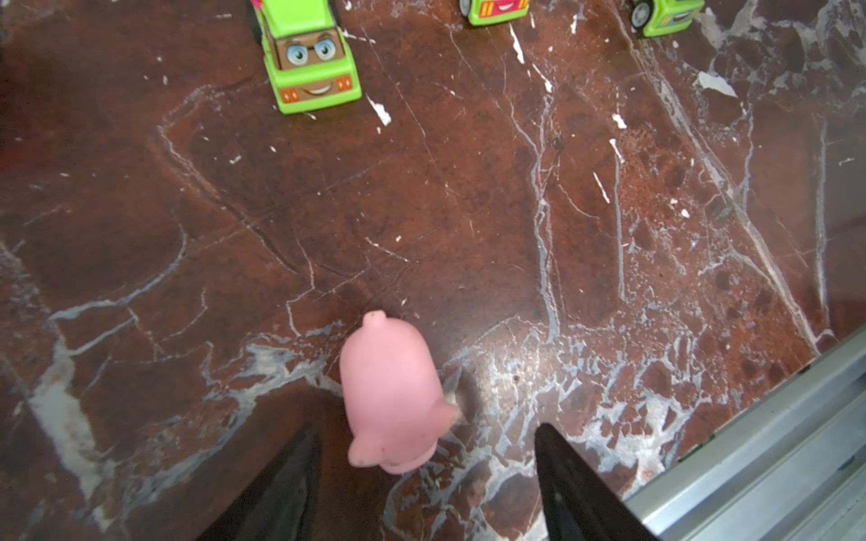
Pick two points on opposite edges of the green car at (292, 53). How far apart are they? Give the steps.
True span: about 2.8 cm
Opposite edges: (264, 63), (343, 36)
Span in pixels = sqrt((343 - 264)^2 + (63 - 36)^2) = 83 px
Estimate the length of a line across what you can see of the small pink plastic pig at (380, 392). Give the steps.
True span: about 3.0 cm
Opposite edges: (344, 396), (441, 387)
Span in pixels = sqrt((441 - 344)^2 + (396 - 387)^2) = 97 px
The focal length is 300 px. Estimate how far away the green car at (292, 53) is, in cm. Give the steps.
Depth = focal length * true span / span in pixels = 300 * 2.8 / 83 = 10.1 cm
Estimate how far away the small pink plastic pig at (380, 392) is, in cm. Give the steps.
Depth = focal length * true span / span in pixels = 300 * 3.0 / 97 = 9.3 cm
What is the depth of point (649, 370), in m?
0.141
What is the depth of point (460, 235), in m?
0.127
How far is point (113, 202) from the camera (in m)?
0.101
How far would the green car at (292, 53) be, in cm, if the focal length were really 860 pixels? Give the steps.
Depth = focal length * true span / span in pixels = 860 * 2.8 / 83 = 29.0 cm
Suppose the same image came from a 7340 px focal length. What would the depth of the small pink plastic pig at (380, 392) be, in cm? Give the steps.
Depth = focal length * true span / span in pixels = 7340 * 3.0 / 97 = 227.0 cm
